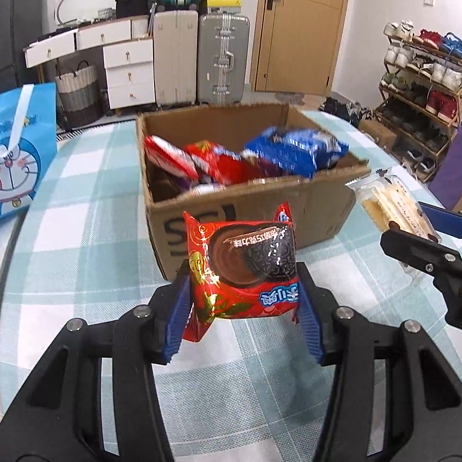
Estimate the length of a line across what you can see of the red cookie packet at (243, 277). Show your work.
Actual span ≈ 5.0 cm
Endpoints: (190, 277), (297, 277)
Span in pixels = 297 − 190 = 107 px
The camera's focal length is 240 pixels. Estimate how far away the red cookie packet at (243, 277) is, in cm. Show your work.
Depth = focal length × actual span / span in pixels = 240 × 5.0 / 107 = 11.2 cm
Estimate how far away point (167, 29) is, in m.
1.481
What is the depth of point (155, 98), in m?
1.893
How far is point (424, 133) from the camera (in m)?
1.559
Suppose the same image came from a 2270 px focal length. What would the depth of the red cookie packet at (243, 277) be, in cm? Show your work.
Depth = focal length × actual span / span in pixels = 2270 × 5.0 / 107 = 106.1 cm
